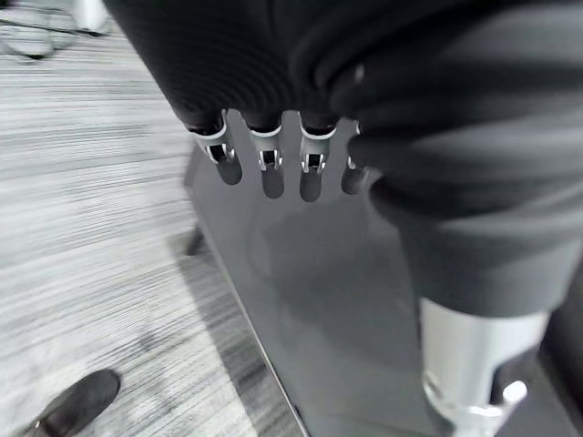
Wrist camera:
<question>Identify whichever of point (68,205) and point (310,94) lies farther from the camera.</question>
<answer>point (68,205)</answer>
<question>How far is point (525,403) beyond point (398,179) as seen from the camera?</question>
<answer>about 12.3 cm</answer>
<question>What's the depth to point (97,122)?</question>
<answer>about 65.6 cm</answer>
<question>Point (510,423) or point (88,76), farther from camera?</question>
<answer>point (88,76)</answer>
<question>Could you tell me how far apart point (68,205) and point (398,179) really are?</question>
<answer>about 69.9 cm</answer>
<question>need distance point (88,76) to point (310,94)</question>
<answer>about 86.7 cm</answer>
